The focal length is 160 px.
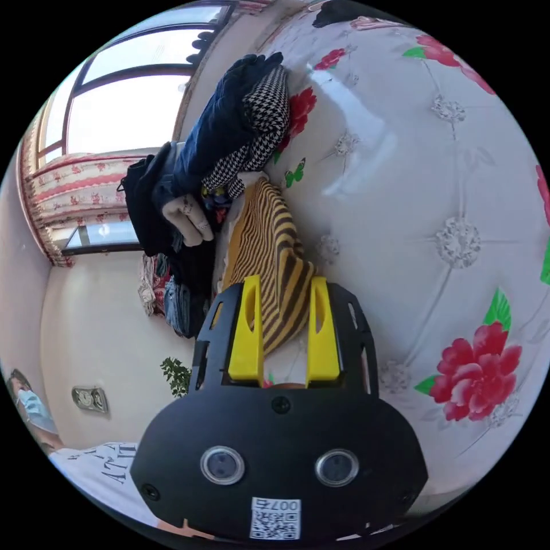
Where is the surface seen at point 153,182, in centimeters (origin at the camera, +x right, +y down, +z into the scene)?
(-36.6, -28.1, 35.6)

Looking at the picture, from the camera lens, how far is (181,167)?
0.299 m

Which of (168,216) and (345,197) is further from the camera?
(168,216)

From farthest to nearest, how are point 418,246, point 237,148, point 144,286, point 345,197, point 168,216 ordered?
point 144,286 > point 168,216 > point 237,148 > point 345,197 > point 418,246

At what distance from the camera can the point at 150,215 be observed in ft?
1.414

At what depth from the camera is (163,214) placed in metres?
0.444

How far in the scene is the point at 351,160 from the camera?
0.146 m

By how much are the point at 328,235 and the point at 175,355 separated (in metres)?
2.130

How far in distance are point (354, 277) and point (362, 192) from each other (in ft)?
0.294

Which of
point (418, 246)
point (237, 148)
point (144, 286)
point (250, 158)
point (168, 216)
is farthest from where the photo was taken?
point (144, 286)

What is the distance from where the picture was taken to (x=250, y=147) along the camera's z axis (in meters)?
0.277

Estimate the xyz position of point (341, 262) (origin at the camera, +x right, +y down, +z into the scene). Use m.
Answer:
(0.074, -0.014, 0.170)

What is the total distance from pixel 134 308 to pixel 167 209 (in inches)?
77.08

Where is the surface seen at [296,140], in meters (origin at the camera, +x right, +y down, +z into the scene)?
(0.037, -0.236, 0.225)

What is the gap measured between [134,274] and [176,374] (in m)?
1.494

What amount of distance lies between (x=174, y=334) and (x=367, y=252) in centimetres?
216.9

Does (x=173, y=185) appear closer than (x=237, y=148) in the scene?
No

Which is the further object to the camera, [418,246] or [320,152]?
[320,152]

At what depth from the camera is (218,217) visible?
609 mm

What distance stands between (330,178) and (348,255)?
10.1cm

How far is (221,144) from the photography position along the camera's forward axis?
20.8 cm

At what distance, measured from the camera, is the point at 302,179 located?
0.721 feet

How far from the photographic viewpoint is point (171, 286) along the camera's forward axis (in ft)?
3.192
